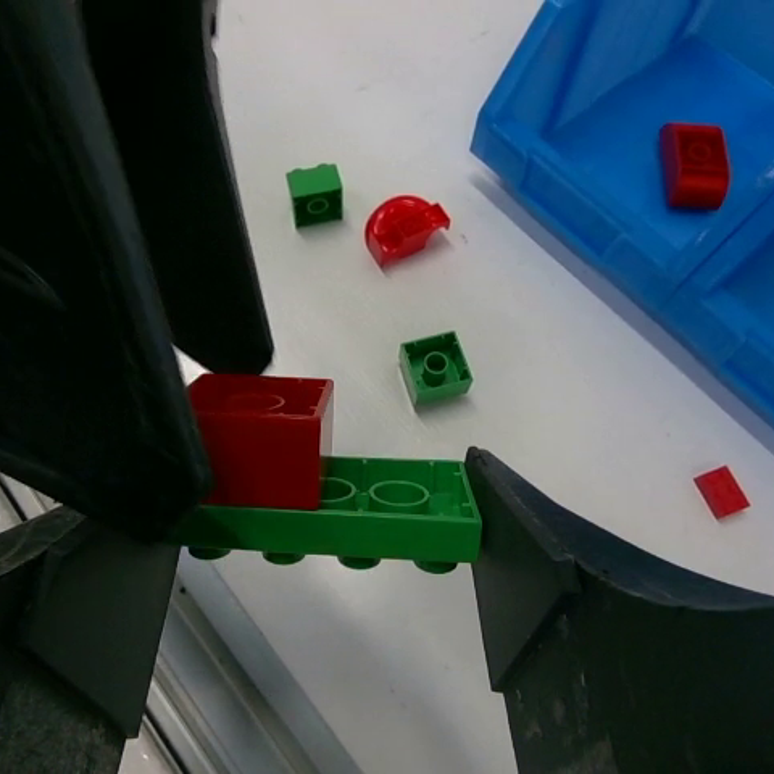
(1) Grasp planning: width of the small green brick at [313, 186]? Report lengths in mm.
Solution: 31
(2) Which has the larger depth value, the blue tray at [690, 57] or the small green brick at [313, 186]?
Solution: blue tray
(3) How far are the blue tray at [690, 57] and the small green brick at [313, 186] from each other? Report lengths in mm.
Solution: 304
